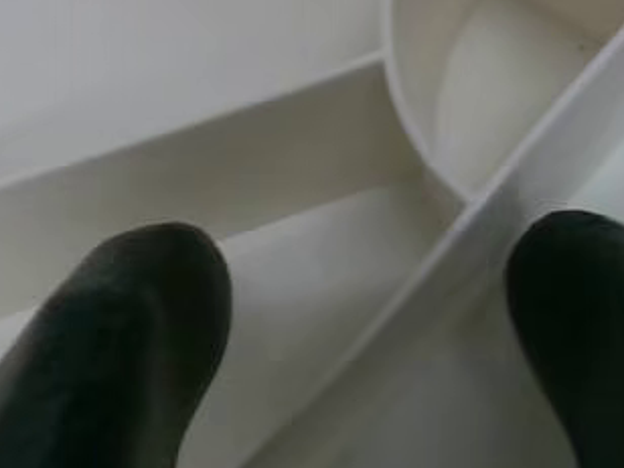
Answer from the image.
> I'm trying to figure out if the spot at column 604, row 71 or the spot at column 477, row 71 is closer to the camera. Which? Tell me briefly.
The spot at column 604, row 71.
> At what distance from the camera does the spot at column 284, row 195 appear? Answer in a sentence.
It's about 0.110 m away.
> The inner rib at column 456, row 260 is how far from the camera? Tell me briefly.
Roughly 0.107 m.
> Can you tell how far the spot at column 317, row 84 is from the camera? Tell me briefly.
0.114 m.
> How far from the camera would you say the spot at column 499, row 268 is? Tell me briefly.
Around 0.111 m.
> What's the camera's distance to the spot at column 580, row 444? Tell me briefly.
Somewhere near 0.105 m.
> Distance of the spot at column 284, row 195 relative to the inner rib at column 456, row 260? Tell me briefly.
Around 0.024 m.
